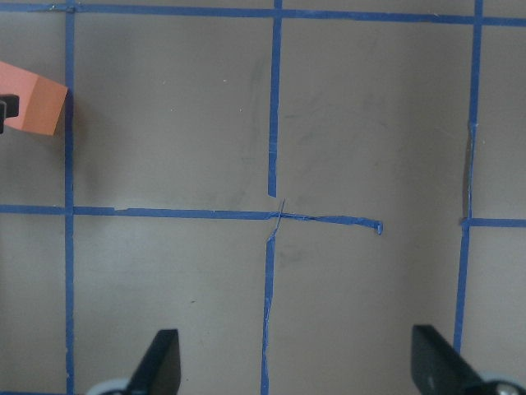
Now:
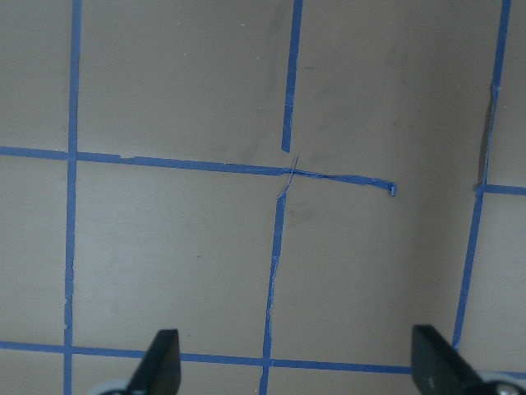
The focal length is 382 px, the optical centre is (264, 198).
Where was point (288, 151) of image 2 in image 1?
[274, 195]
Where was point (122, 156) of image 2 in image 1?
[115, 209]
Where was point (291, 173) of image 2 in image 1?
[278, 216]
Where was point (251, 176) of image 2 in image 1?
[240, 221]
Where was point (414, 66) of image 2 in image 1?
[391, 108]
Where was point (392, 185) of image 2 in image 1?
[378, 223]
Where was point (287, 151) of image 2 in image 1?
[273, 195]
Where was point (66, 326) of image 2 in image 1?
[68, 375]
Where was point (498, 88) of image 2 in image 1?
[475, 125]
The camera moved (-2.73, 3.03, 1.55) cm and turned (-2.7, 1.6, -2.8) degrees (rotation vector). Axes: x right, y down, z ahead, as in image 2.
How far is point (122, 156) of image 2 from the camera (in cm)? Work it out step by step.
In image 1: (115, 209)
Lens distortion: small
With the camera's turn undone = (115, 209) rotated by (2.7, -1.6, 2.8) degrees = (103, 183)
Parallax in y = 183 - 156 = 27 px
Pixels from centre = 183 - 198 = -15 px
Depth = (focal length * move down - pixels from centre * move ahead) / parallax = (382 * 3.03 - (-15) * 1.55) / 27 = (1157.46 - (-23.25)) / 27 = 1180.71 / 27 = 43.7 cm
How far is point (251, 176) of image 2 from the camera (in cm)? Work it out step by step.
In image 1: (240, 221)
Lens distortion: small
With the camera's turn undone = (240, 221) rotated by (2.7, -1.6, 2.8) degrees = (229, 202)
Parallax in y = 202 - 176 = 26 px
Pixels from centre = 202 - 198 = 4 px
Depth = (focal length * move down - pixels from centre * move ahead) / parallax = (382 * 3.03 - 4 * 1.55) / 26 = (1157.46 - 6.2) / 26 = 1151.26 / 26 = 44.3 cm
